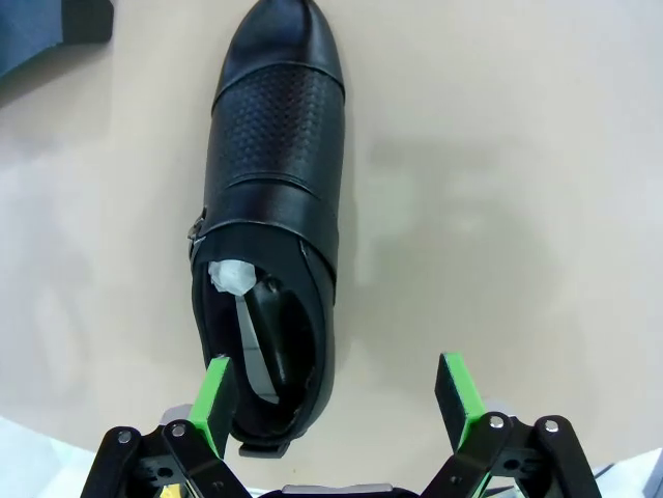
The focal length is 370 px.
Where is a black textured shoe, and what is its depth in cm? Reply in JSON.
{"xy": [263, 238], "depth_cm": 16.0}
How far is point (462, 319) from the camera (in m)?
0.246
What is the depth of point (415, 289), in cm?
24.6
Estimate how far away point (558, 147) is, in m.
0.216
